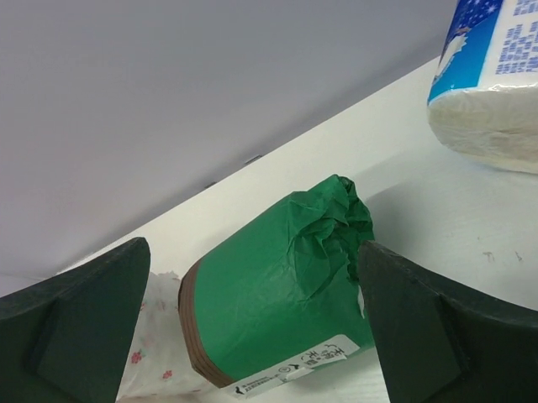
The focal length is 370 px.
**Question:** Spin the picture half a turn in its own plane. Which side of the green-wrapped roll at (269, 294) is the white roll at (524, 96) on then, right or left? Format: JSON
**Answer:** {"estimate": "left"}

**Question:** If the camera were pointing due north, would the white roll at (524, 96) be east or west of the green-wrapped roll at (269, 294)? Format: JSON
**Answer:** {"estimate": "east"}

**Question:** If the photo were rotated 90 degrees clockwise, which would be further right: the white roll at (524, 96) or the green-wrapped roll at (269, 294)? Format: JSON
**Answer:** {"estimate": "the white roll"}

